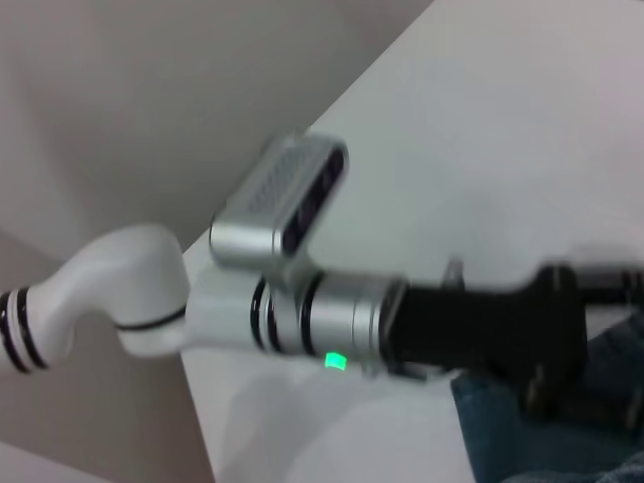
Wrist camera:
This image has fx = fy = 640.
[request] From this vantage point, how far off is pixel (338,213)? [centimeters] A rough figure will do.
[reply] ~66 centimeters
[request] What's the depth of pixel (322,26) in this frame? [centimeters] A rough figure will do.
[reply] ~105 centimeters
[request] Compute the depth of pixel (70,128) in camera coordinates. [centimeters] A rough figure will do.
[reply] ~96 centimeters
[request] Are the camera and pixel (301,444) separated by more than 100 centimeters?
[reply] nope
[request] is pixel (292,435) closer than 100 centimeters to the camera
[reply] yep
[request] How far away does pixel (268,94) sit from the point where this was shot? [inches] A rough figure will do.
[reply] ~42 inches
